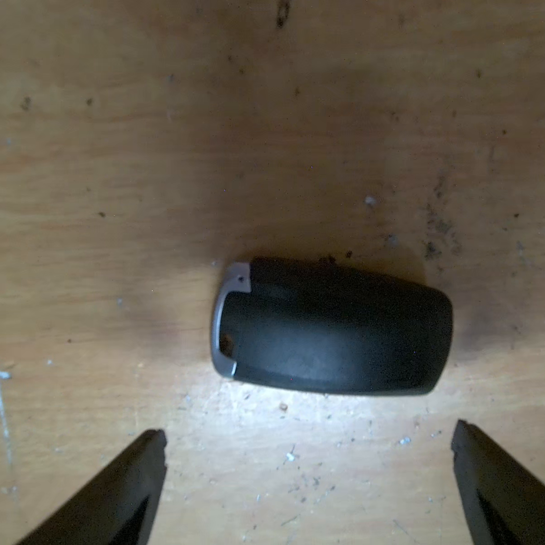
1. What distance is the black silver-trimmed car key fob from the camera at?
0.090 meters
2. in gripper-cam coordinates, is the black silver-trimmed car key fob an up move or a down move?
up
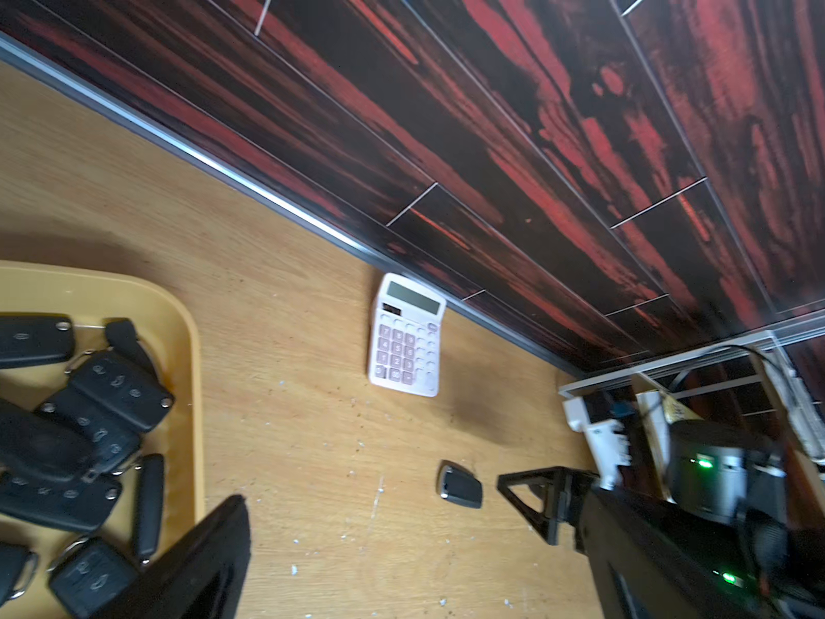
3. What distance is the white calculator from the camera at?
0.511 meters
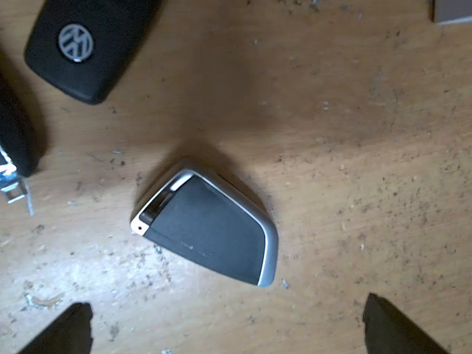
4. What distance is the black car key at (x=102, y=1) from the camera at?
0.106 meters
